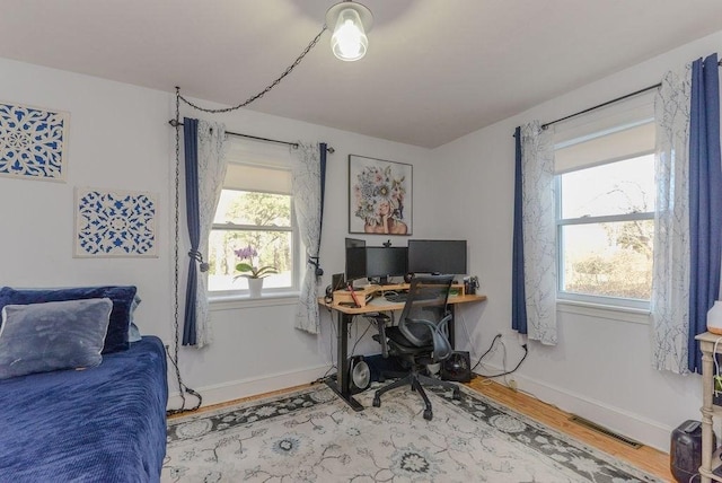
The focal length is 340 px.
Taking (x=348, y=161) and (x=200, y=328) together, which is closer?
(x=200, y=328)

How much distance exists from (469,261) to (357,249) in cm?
122

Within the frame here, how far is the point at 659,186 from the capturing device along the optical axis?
202 centimetres

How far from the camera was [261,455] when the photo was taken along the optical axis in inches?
77.5

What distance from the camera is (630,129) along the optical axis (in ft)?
7.39

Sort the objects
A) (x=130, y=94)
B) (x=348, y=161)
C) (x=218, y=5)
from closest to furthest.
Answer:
1. (x=218, y=5)
2. (x=130, y=94)
3. (x=348, y=161)

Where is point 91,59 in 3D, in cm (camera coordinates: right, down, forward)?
(-169, -115, 212)

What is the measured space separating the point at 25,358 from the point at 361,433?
1.88m

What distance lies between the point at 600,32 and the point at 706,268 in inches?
55.5

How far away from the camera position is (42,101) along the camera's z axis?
2.20 m

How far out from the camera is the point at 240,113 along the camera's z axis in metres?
2.85

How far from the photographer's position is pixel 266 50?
2.03 m

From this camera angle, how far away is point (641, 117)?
2.16 metres

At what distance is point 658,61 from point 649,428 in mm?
2284

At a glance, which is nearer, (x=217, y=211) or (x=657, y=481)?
(x=657, y=481)

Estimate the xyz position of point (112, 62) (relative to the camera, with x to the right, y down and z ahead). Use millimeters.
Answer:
(-1591, -1144, 2154)

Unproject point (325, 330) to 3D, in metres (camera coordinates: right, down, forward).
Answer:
(-0.34, 0.84, 3.21)

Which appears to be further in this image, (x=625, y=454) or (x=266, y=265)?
(x=266, y=265)

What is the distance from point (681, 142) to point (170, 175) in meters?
3.36

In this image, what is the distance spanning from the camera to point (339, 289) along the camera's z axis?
2.96 metres

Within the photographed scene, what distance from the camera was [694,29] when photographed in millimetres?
1847

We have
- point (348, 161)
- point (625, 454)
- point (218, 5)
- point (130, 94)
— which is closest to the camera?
point (218, 5)

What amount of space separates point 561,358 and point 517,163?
63.4 inches
